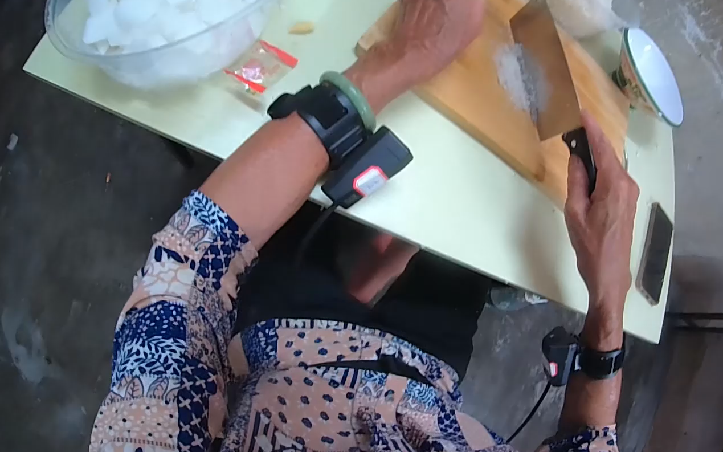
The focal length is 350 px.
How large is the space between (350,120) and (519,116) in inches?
8.38

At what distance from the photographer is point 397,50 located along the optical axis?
26.2cm

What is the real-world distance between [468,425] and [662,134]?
654mm

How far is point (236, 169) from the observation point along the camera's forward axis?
0.241 m

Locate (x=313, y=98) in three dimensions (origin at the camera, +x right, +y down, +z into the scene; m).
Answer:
(-0.037, -0.096, 0.251)

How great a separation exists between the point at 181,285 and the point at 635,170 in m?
0.623

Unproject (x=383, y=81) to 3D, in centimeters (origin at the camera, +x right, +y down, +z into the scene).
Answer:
(1.5, -11.3, 25.9)

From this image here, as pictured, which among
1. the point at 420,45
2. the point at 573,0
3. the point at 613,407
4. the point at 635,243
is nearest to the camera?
the point at 420,45

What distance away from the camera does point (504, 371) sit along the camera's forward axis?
1122 mm

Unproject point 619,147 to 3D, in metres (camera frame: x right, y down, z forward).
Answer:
(0.383, -0.120, 0.413)

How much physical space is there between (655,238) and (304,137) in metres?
0.554

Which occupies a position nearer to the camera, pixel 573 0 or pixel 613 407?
pixel 613 407

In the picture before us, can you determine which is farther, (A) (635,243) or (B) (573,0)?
(A) (635,243)

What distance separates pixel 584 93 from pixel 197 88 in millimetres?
481

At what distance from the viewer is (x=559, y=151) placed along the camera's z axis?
35.7 centimetres

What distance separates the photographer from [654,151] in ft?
1.536

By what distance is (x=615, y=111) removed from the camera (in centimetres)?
41.4

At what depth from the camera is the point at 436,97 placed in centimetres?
33.5

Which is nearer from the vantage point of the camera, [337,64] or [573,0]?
[337,64]

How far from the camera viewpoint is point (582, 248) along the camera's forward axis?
263mm

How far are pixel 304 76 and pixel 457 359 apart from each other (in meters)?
0.409

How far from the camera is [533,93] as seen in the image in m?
0.350

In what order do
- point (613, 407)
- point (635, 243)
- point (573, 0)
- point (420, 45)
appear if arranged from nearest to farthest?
1. point (420, 45)
2. point (613, 407)
3. point (573, 0)
4. point (635, 243)
